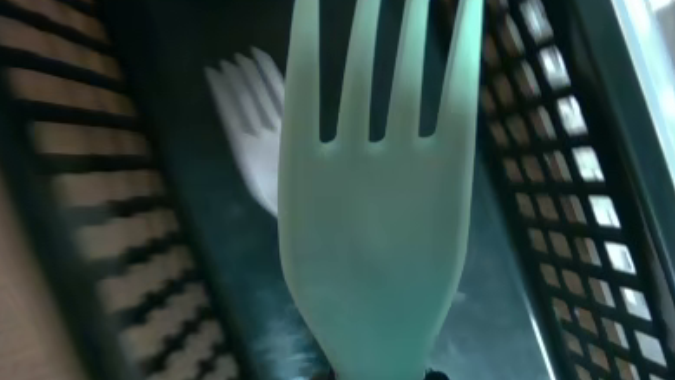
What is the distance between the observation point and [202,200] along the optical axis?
191 millimetres

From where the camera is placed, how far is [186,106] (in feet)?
0.627

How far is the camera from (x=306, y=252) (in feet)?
0.290

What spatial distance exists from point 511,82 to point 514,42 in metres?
0.014

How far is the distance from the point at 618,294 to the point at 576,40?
0.065 meters

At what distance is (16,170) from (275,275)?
95 millimetres

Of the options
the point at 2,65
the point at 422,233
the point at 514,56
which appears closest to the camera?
the point at 422,233

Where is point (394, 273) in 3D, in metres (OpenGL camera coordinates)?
(0.009, -0.013, -0.087)

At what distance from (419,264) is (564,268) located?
0.096 m

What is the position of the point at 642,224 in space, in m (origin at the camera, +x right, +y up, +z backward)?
(0.066, -0.007, -0.117)

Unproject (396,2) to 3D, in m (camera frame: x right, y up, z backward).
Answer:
(0.020, 0.063, -0.189)

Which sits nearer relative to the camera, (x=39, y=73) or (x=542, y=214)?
(x=39, y=73)

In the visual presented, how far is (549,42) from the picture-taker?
12.8cm

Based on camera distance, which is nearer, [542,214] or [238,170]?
[542,214]

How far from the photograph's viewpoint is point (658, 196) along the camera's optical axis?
11.4cm

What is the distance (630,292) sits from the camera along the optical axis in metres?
0.132

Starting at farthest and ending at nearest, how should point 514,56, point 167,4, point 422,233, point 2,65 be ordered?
point 167,4, point 514,56, point 2,65, point 422,233

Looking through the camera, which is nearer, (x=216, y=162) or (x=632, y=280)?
(x=632, y=280)

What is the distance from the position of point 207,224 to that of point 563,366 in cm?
13.4

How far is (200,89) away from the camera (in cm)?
19.1

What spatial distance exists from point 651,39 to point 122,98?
0.475 feet

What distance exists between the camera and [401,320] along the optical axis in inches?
3.44

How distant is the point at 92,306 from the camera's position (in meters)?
0.119
